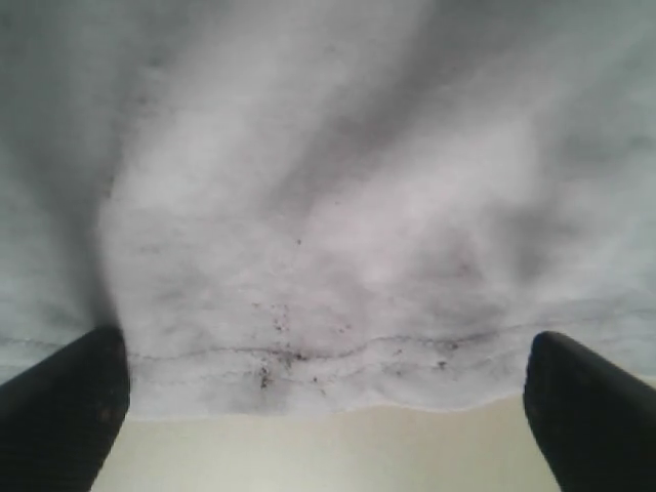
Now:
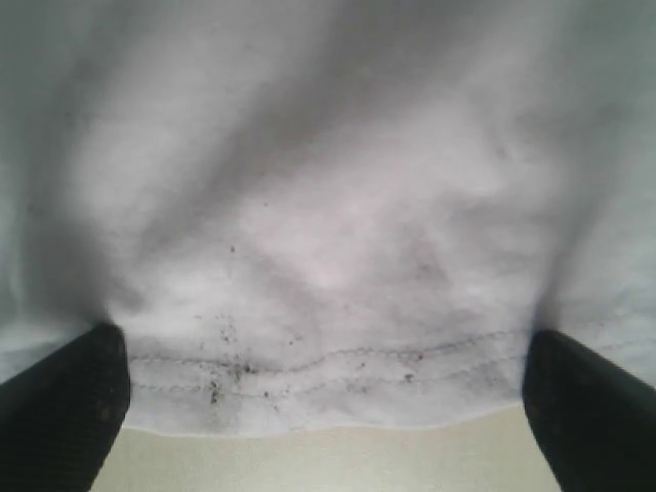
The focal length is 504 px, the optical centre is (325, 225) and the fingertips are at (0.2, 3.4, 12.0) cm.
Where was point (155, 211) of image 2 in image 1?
[228, 204]
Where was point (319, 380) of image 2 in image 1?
[361, 364]
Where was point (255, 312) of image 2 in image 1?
[310, 302]
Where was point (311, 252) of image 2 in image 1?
[367, 249]
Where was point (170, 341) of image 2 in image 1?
[225, 332]
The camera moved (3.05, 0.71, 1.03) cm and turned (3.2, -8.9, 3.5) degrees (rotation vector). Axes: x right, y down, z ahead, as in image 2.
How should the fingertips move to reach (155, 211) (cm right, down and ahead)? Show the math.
Match in image 1: (228, 204)
Lens distortion: small
Without the rotation = (228, 204) rotated by (-3.2, 8.9, -3.5) degrees = (307, 236)
Shift in x = 307 - 155 = 152 px
Pixels from centre = 307 - 325 = -18 px
Depth = (focal length · move right - pixels from centre · move ahead) / shift = (504 · 3.05 - (-18) · 1.03) / 152 = (1537.2 - (-18.54)) / 152 = 1555.74 / 152 = 10.2 cm
Right of the camera = (x - centre x) · depth / focal length = (155 - 325) · 10.2 / 504 = -3.4 cm
Down from the camera = (y - centre y) · depth / focal length = (211 - 225) · 10.2 / 504 = -0.3 cm
From the fingertips = (right, down, depth) - fingertips = (-3.4, -0.3, 10.2) - (0.2, 3.4, 12.0) = (-3.6, -3.7, -1.8) cm
Between the fingers? no
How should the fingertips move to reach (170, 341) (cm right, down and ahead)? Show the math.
Match in image 1: (225, 332)
Lens distortion: small
Without the rotation = (225, 332) rotated by (-3.2, 8.9, -3.5) degrees = (311, 363)
Shift in x = 311 - 170 = 141 px
Pixels from centre = 311 - 325 = -14 px
Depth = (focal length · move right - pixels from centre · move ahead) / shift = (504 · 3.05 - (-14) · 1.03) / 141 = (1537.2 - (-14.42)) / 141 = 1551.62 / 141 = 11.0 cm
Right of the camera = (x - centre x) · depth / focal length = (170 - 325) · 11.0 / 504 = -3.4 cm
Down from the camera = (y - centre y) · depth / focal length = (341 - 225) · 11.0 / 504 = 2.5 cm
From the fingertips = (right, down, depth) - fingertips = (-3.4, 2.5, 11.0) - (0.2, 3.4, 12.0) = (-3.6, -0.9, -1.0) cm
Between the fingers? maybe
